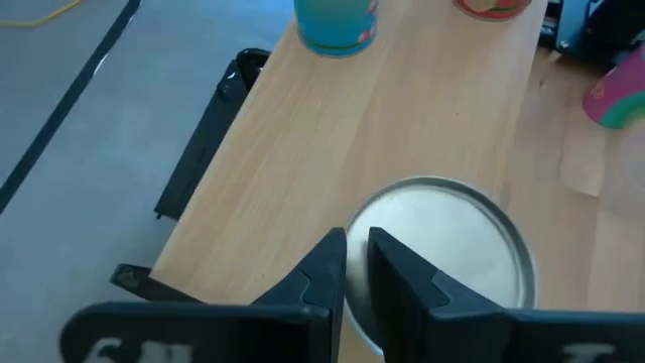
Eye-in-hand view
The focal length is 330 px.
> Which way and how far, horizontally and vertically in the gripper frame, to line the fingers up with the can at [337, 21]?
2 millimetres left, then 86 millimetres up
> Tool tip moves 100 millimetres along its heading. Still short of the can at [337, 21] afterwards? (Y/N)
Y
